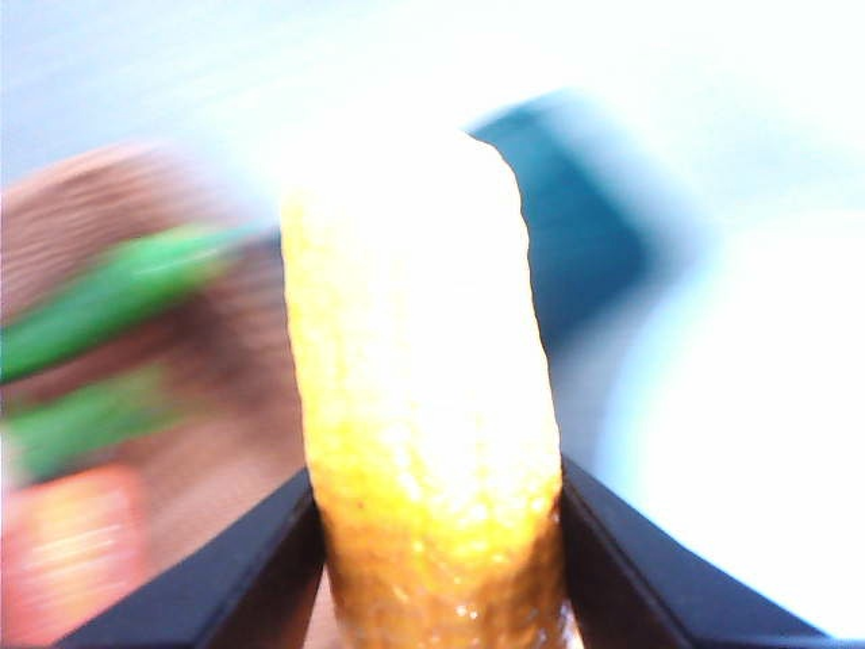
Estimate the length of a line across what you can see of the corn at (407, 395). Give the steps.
True size ≈ 4.0 cm
Opposite edges: (303, 410), (548, 376)
Size in pixels = √((548 − 303)² + (410 − 376)²) = 247 px
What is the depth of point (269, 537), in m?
0.090
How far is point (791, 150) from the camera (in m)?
0.528
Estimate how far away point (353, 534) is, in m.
0.090
